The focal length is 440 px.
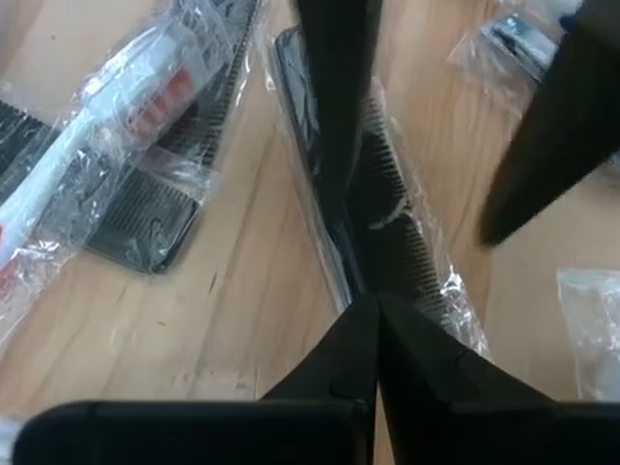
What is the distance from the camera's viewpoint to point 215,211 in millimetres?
138

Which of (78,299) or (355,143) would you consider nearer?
(355,143)

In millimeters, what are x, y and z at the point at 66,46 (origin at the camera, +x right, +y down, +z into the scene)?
(-86, -66, 161)

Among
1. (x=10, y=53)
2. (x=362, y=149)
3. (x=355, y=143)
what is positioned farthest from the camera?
(x=10, y=53)

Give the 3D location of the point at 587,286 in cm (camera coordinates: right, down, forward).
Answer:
(8.3, 1.6, 12.4)

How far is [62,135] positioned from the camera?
133 millimetres

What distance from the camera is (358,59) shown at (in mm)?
84

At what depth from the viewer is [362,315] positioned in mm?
87

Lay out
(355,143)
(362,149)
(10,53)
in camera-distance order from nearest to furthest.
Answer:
(355,143) → (362,149) → (10,53)

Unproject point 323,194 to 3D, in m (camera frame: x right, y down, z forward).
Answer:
(0.004, -0.012, 0.138)

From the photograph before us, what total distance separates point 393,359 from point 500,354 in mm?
55

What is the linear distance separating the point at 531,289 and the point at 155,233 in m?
0.11

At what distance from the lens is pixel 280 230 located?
0.14 meters

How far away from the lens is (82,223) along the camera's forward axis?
135mm

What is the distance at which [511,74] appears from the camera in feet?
0.48

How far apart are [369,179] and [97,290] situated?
3.44 inches

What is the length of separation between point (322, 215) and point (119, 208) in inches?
2.41

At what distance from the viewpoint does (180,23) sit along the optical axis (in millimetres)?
140

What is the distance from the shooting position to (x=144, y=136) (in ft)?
0.46

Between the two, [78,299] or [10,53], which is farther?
[10,53]

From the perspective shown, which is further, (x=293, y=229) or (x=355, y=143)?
(x=293, y=229)

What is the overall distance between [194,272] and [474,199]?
0.09 m

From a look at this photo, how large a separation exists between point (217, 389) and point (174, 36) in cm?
10.6
